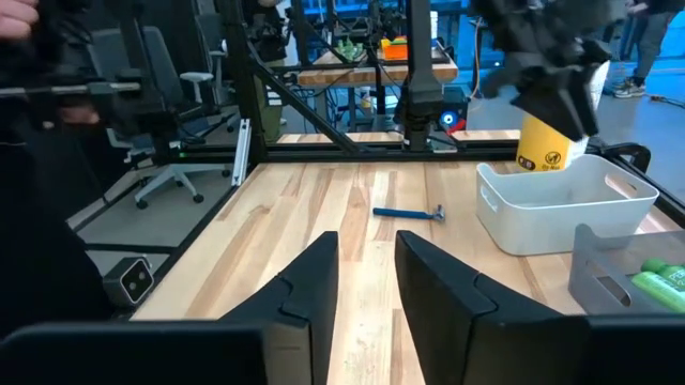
how much do we shift the wrist sideways to center the fingers on the green tube near 661,290
A) left: 324 mm B) right: 324 mm
B
Question for the scene: gripper goes 83 mm ahead in its facing direction — is the green tube near 661,290 still beyond it?
A) No B) Yes
B
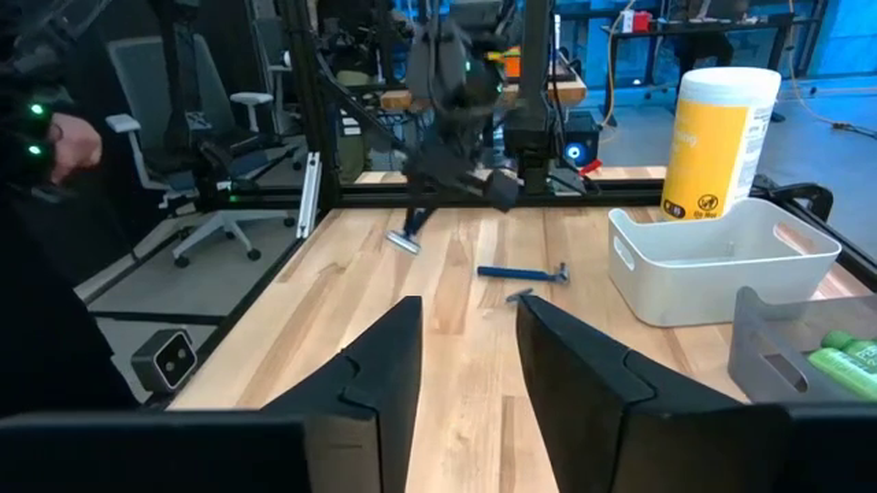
how much do we shift the wrist sideways to center the fingers on the green tube near 847,371
A) left: 325 mm B) right: 325 mm
B
Question for the scene: gripper goes 500 mm ahead in its facing direction — is the green tube near 847,371 still beyond it?
A) No B) Yes
A
